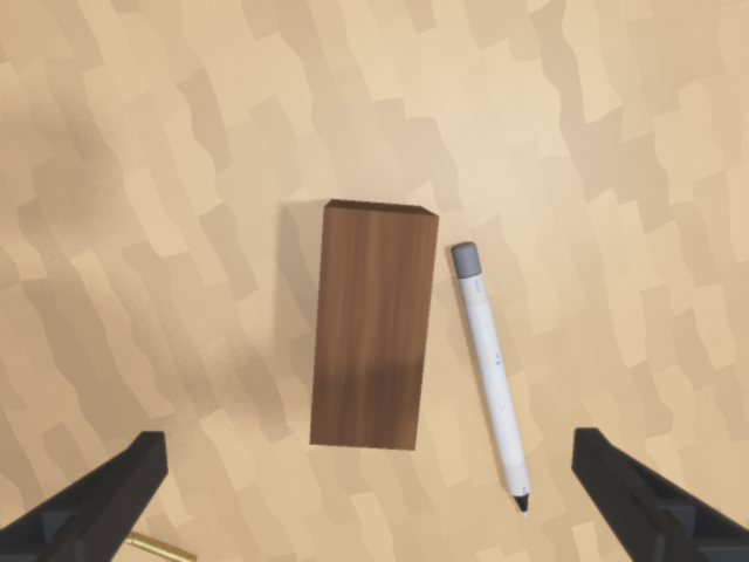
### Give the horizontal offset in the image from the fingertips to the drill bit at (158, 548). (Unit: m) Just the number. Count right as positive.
-0.100

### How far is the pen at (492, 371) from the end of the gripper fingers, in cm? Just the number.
12.5

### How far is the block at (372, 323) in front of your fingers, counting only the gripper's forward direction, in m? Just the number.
0.066

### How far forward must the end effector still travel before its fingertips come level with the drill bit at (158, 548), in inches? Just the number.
4.4

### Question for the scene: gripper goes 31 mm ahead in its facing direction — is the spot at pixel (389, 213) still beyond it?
yes

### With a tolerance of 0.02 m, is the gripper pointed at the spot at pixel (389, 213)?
no

